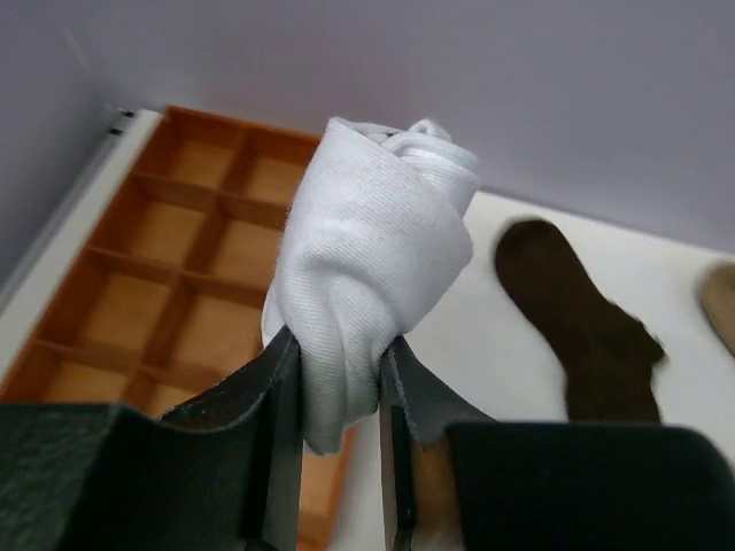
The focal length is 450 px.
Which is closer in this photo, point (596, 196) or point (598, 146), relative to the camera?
point (598, 146)

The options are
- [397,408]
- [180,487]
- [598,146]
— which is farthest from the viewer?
[598,146]

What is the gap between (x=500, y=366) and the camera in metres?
0.40

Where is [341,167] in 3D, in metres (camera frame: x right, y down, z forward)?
(-0.006, -0.029, 0.115)

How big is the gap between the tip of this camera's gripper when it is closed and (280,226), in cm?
30.3

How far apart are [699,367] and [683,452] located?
47.8 centimetres

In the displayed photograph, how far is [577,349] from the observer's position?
0.40 m

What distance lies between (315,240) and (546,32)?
30.4 cm

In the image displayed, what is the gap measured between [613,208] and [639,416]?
0.20m

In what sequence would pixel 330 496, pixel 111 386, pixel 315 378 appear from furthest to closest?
1. pixel 111 386
2. pixel 330 496
3. pixel 315 378

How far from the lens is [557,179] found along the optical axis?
1.458ft

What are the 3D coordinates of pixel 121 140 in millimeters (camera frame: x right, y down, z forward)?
(-275, -155, 501)

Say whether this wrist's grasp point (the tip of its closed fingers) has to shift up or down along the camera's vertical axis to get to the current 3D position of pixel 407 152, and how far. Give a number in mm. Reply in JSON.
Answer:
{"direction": "up", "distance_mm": 54}

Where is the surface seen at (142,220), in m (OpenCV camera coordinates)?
(-0.220, -0.057, 0.441)

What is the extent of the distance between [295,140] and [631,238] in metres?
0.36

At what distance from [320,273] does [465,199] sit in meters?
0.05

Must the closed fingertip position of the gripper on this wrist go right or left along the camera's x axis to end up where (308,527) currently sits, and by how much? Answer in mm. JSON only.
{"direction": "left", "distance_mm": 37}

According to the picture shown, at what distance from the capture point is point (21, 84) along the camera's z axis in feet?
1.36

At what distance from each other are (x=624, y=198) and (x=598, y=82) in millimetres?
143

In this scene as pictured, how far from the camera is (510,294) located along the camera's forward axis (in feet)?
1.40

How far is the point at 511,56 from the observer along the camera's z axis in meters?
0.35

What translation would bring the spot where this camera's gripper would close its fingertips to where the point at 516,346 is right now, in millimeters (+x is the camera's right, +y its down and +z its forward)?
(143, 44, 260)

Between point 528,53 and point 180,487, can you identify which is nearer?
point 180,487

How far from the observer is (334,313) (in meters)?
0.12

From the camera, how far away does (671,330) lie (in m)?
0.42

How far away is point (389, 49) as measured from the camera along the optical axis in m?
0.37

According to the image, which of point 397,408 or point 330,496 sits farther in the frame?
point 330,496
